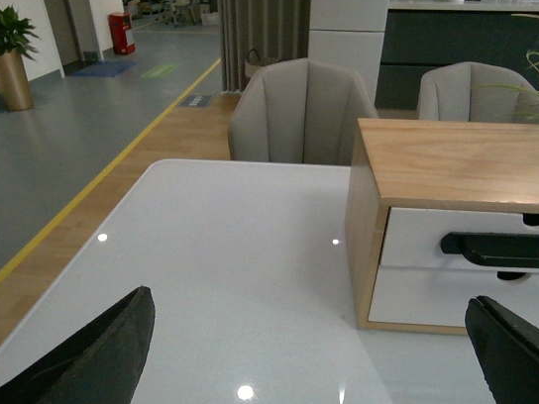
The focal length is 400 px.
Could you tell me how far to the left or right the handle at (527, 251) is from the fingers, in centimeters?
25.6 centimeters to the right
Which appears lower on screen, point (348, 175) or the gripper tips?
The gripper tips
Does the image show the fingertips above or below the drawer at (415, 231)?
Below
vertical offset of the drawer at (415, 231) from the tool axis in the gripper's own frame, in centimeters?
15.4 centimeters down
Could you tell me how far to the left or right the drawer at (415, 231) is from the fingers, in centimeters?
14.7 centimeters to the right
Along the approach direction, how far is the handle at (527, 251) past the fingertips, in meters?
Around 0.259 meters
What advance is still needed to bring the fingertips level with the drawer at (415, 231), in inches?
Around 11.3 inches
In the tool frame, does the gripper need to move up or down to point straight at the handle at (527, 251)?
Down
